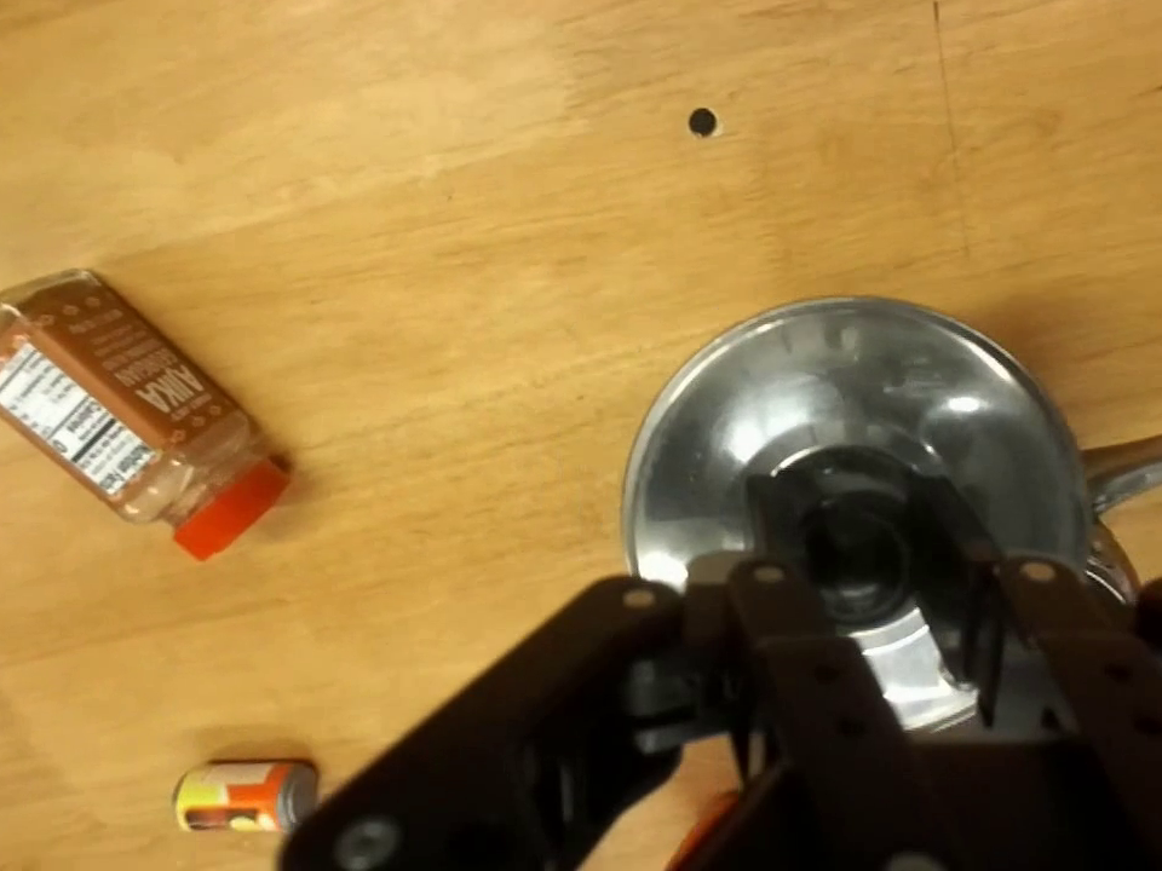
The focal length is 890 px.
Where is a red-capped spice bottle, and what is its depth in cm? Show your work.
Location: (119, 393)
Edge pixels: (71, 475), (176, 346)
Size in pixels = sqrt((176 - 71)**2 + (475 - 346)**2) = 166 px
Actual size ~ 5.6 cm
Depth = focal length * actual size / size in pixels = 890 * 5.6 / 166 = 30.0 cm
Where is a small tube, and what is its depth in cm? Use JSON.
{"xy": [242, 796], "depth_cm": 39.6}
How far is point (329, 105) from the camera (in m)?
0.30
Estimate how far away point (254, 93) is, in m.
0.30
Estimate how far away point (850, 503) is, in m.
0.17
